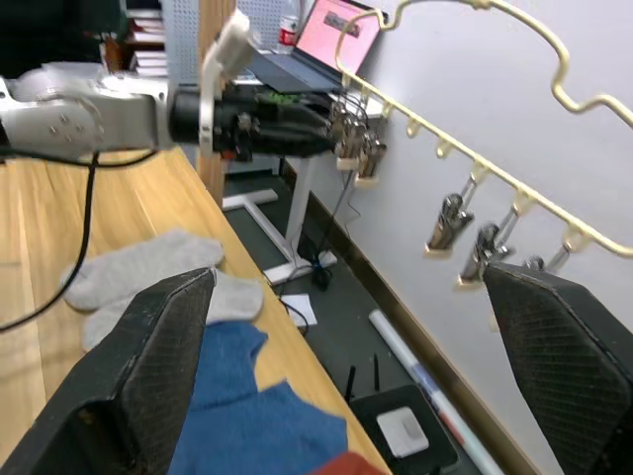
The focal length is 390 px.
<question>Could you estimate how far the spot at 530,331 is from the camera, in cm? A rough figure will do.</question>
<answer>Approximately 8 cm.</answer>
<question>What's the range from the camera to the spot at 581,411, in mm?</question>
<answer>68 mm, roughly.</answer>
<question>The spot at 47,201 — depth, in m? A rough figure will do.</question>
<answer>That's 0.50 m.</answer>
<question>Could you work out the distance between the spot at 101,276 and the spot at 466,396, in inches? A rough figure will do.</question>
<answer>It's about 40 in.</answer>
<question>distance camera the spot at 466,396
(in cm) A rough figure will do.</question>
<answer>Close to 108 cm.</answer>
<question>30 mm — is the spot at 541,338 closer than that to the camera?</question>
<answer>no</answer>
